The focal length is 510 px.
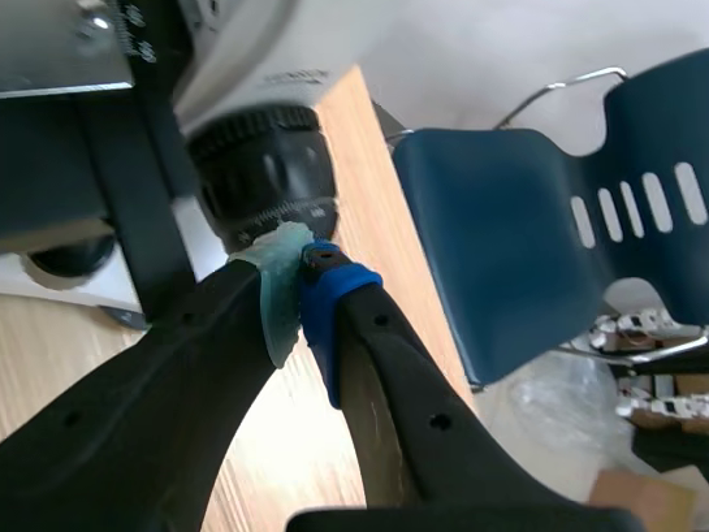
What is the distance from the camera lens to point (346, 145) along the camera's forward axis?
0.386m

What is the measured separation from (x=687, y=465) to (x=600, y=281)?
2.960 ft

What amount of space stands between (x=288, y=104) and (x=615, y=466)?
6.183 ft

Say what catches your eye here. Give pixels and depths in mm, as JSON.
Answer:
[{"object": "blue chair", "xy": [573, 199], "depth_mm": 1065}]

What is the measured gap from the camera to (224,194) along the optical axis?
178 mm

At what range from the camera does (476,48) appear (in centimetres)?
104.4

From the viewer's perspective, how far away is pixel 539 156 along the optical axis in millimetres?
1034

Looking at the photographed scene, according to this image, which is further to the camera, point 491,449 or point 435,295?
point 435,295

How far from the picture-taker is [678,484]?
144.8cm

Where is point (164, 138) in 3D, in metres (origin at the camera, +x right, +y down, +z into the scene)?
(-0.048, -0.032, 0.126)

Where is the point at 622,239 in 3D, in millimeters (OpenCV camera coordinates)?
(531, -52, 1008)

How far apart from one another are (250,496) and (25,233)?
0.239 metres

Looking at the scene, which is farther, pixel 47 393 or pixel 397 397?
pixel 47 393

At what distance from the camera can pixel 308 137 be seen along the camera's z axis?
0.185m

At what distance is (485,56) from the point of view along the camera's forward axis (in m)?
1.053

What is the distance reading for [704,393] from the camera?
1.456 metres

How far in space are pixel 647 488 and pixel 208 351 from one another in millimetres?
1754
